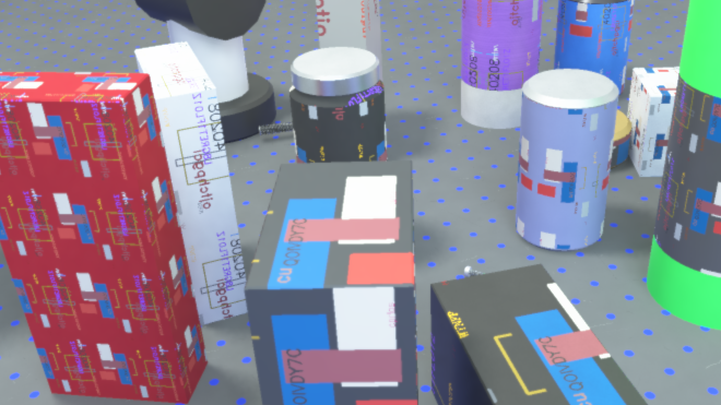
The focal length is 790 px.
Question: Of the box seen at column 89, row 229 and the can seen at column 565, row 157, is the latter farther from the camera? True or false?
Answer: True.

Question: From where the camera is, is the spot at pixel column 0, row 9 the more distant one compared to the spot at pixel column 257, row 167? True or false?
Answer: True.

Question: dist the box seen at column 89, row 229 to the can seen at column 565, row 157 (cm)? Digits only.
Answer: 31.5

